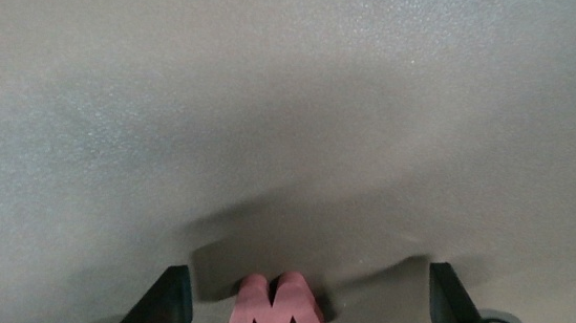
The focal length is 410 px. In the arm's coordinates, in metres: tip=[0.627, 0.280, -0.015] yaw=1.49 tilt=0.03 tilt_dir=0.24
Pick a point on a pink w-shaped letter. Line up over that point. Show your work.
Pink w-shaped letter: pixel (275, 307)
Where the gripper would land: (311, 269)
Error right in the picture ≈ -0.013 m
Error up in the picture ≈ -0.004 m
Picture right, in the arm's axes = (cos(yaw), sin(yaw)) = (cos(1.49), sin(1.49)) = (0.081, 0.997)
Picture up, in the arm's axes = (-sin(yaw), cos(yaw)) = (-0.997, 0.081)
Move = error right × picture right + error up × picture up = -0.013 × (0.081, 0.997) + (-0.004) × (-0.997, 0.081) = (0.003, -0.013) m
Target = tip + move = (0.627, 0.280) + (0.003, -0.013) = (0.630, 0.267) m
Length of the move = √(0.003² + (-0.013)²) = 0.013 m
Lined up before moving (within 0.02 m)? 0.013 < 0.02, so yes
